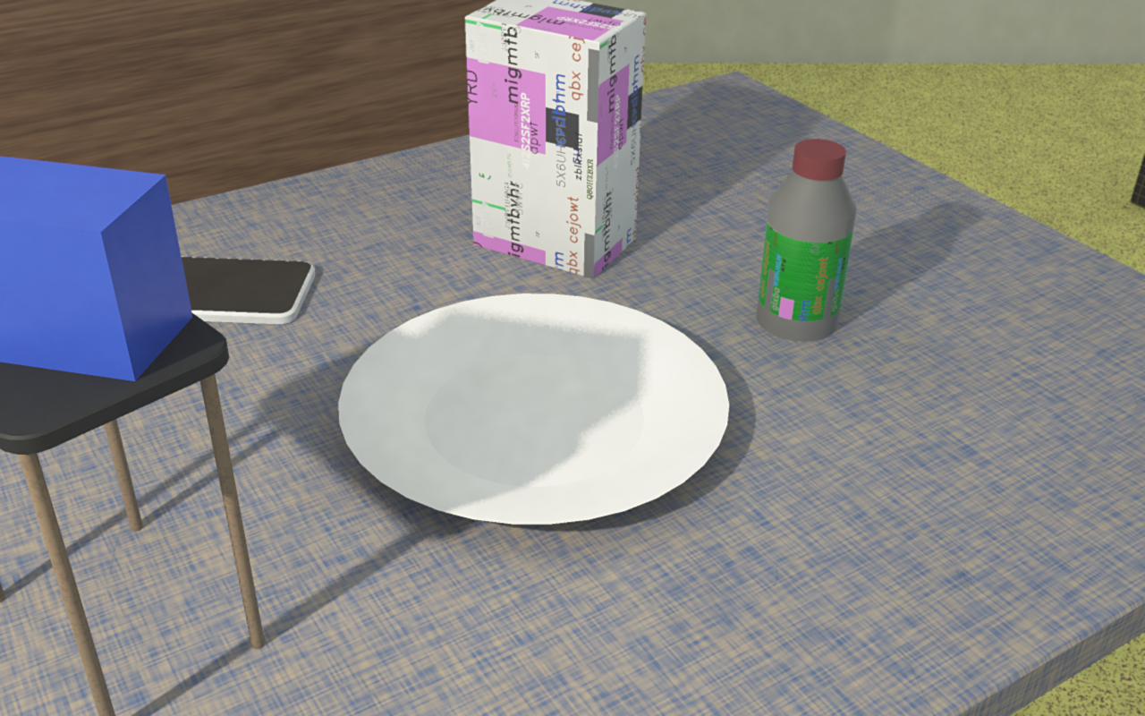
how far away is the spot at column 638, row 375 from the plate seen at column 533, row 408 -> 68 mm
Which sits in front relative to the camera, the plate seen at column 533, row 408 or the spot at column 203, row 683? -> the spot at column 203, row 683
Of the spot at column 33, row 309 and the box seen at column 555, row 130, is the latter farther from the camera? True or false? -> true
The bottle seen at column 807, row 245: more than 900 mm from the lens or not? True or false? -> false
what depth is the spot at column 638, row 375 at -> 714 mm
